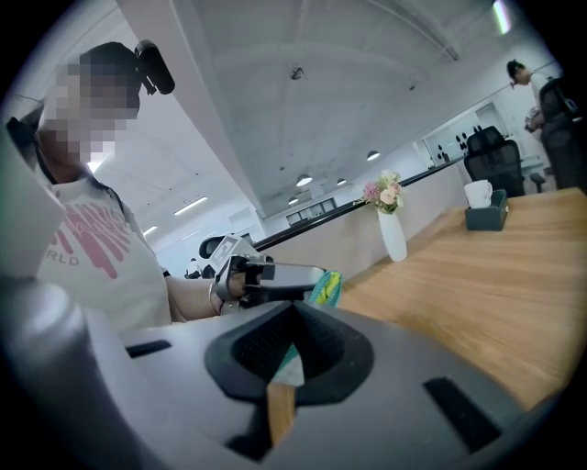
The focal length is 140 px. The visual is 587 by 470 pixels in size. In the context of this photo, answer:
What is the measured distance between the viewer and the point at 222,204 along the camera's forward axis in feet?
15.902

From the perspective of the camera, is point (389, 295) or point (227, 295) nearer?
point (227, 295)

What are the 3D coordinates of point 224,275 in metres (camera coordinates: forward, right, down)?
(0.168, -0.092, 0.060)

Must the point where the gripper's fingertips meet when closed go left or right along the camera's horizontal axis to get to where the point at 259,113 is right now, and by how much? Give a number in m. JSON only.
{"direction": "left", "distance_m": 0.727}

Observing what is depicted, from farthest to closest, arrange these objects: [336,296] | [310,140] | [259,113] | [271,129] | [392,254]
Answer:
[310,140] > [271,129] > [259,113] > [392,254] > [336,296]

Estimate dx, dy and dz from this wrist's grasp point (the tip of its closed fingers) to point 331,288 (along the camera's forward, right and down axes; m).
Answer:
(0.028, 0.047, 0.007)

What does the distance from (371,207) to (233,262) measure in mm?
517

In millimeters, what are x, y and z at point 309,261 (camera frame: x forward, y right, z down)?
(465, 56, 104)

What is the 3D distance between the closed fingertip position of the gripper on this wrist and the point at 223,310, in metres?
0.121

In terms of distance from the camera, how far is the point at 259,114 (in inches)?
96.26

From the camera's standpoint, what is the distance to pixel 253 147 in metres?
3.393

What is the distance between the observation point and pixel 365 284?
406 millimetres

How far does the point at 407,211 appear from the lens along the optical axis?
53.3cm

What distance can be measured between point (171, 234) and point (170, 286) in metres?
6.374

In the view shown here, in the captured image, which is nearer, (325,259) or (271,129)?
(325,259)

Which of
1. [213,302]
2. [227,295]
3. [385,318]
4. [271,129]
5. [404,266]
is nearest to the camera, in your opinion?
[227,295]

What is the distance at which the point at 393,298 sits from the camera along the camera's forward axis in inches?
11.17

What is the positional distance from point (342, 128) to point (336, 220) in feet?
15.384

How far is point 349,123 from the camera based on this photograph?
3.425m

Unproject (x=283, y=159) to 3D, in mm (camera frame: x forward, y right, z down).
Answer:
(4362, -310, -2419)

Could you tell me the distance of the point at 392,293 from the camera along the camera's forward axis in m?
0.304

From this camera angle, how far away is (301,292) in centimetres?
15.8

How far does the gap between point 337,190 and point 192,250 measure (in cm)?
700.1

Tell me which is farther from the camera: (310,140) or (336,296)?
(310,140)

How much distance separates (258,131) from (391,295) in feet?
12.773

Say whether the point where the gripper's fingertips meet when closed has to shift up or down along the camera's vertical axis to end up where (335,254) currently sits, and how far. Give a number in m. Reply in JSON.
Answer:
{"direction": "down", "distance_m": 0.032}

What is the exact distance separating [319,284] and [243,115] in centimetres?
348.5
